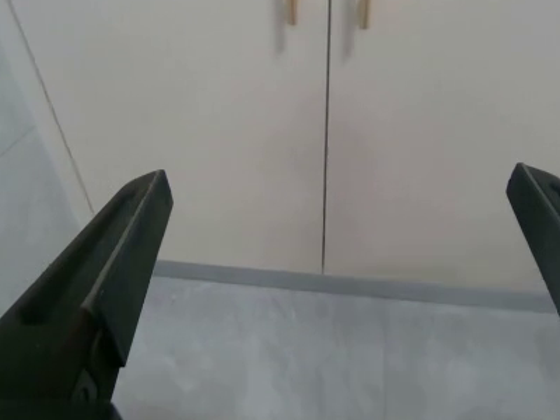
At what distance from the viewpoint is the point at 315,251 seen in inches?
30.69

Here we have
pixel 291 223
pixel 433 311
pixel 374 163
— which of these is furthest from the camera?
pixel 433 311

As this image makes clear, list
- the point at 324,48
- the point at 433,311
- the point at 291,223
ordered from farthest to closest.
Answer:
the point at 433,311
the point at 291,223
the point at 324,48

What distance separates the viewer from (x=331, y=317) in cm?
88.3

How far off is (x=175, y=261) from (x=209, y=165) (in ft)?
0.805

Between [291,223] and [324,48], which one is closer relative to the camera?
[324,48]

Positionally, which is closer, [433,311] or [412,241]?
[412,241]

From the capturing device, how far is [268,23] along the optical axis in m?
0.522

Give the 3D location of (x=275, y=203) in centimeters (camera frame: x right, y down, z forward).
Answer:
(-0.8, -1.0, 71.8)

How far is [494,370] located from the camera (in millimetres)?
774

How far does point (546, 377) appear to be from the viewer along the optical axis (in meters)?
0.758

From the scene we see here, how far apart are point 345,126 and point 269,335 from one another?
44.7 centimetres

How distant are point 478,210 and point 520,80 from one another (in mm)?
211

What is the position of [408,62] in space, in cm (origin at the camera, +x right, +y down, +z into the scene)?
(15.1, -17.5, 52.5)

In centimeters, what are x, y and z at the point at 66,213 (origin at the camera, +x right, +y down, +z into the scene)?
(-35.8, 0.6, 77.9)

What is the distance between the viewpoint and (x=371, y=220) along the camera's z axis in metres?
0.709

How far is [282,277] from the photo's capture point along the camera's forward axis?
922 mm

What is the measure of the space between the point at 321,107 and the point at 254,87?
9.0 cm

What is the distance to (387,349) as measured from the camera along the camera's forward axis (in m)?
0.820

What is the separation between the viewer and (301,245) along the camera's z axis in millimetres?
776

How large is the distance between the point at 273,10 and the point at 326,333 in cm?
58.2

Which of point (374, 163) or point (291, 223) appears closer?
point (374, 163)

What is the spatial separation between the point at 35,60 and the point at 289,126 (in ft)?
1.128
